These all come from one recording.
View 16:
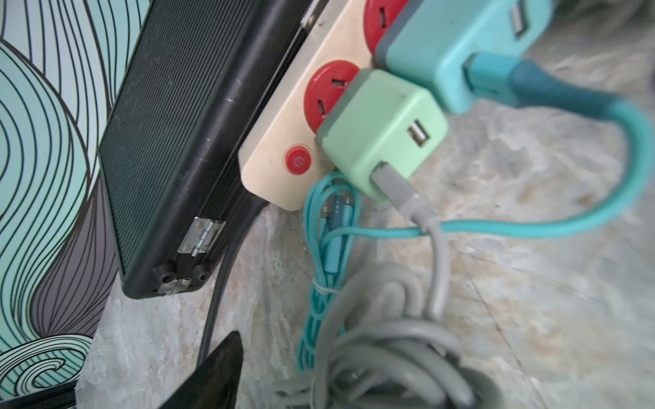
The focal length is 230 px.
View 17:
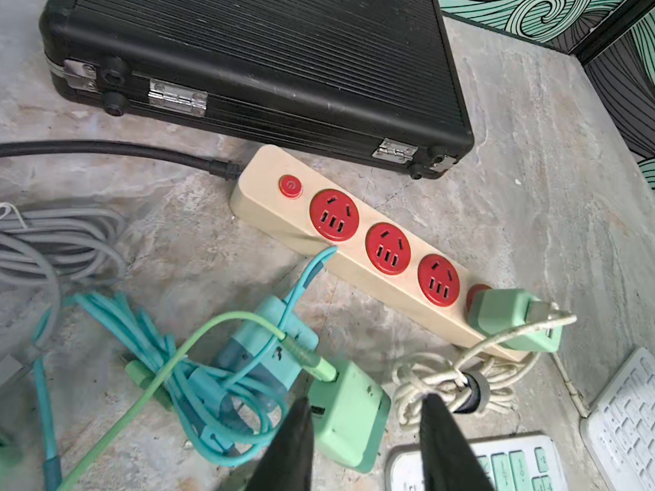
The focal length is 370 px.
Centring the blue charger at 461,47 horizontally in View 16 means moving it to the left.
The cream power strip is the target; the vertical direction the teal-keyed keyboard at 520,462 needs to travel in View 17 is up.
